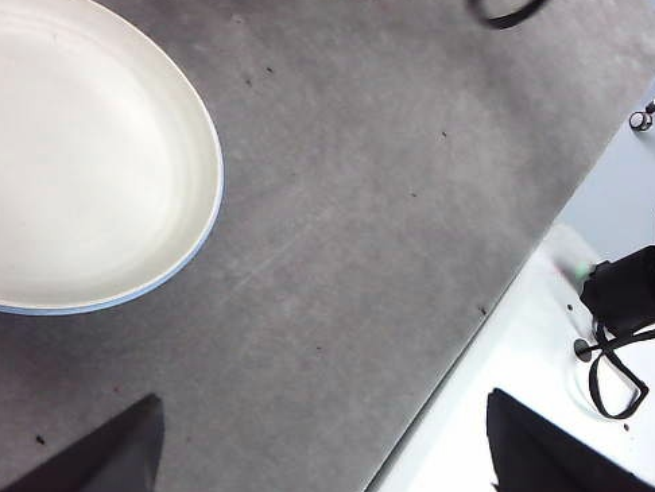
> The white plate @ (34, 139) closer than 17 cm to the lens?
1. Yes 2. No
2
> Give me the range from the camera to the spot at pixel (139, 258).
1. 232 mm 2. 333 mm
2
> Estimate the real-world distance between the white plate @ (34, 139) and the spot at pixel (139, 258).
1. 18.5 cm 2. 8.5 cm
2
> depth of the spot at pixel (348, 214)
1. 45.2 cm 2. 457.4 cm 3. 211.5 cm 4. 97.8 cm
1
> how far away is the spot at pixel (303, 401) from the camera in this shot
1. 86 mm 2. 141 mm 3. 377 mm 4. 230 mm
3
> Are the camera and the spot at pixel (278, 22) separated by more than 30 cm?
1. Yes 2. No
1
